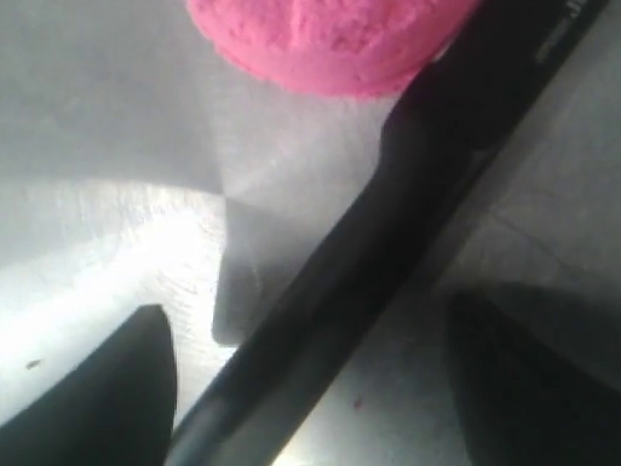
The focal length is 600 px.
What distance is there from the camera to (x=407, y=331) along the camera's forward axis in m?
0.133

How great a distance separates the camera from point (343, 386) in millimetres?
138

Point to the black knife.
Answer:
[406,210]

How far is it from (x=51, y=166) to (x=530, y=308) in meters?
0.125

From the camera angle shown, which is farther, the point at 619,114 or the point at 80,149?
the point at 80,149

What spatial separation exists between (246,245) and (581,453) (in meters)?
0.088

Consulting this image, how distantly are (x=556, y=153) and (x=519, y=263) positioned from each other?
0.024m

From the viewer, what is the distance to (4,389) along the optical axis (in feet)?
0.541

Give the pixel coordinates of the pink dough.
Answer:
(333, 5)

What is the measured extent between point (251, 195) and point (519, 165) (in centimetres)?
6.1

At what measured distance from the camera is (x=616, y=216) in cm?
12.3

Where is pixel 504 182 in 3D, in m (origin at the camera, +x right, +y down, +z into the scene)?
(0.041, -0.011, 0.127)

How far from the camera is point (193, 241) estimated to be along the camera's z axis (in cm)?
14.8

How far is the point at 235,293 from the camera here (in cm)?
14.5

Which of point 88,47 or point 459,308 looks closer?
point 459,308

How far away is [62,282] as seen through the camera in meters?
0.158

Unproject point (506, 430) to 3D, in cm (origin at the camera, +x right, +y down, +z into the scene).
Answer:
(2.5, 2.5, 7.9)

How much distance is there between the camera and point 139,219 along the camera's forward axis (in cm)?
15.2

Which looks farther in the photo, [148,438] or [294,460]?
[294,460]
